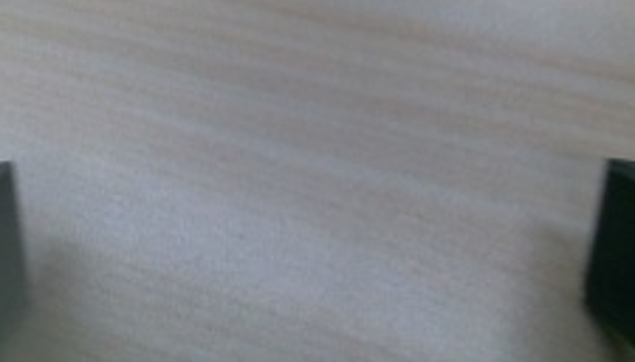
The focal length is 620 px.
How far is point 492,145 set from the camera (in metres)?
0.116

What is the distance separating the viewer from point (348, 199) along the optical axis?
10.9cm

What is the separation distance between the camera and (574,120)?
0.394ft

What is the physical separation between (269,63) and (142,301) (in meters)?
0.051

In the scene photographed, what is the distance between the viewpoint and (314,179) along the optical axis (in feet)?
0.360

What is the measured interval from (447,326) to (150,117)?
0.206 feet

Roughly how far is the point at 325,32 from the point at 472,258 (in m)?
0.051

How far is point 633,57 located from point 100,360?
0.114 metres

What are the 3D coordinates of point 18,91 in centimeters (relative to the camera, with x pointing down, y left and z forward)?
(-1.7, 5.7, 11.1)

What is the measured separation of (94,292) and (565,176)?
0.084m

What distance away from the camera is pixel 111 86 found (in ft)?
0.370

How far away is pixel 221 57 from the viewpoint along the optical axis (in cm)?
11.8

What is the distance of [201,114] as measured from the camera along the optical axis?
11.2 cm

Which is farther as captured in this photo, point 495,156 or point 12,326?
point 495,156

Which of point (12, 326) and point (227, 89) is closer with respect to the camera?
point (12, 326)

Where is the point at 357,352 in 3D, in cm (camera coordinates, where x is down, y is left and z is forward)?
(2.7, -0.6, 9.9)

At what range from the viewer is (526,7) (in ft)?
0.426

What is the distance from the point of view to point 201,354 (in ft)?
0.314

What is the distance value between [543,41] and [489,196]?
0.123 ft

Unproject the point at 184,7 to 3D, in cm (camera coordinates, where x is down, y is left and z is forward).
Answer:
(-3.6, 2.7, 12.2)

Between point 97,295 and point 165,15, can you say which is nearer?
point 97,295
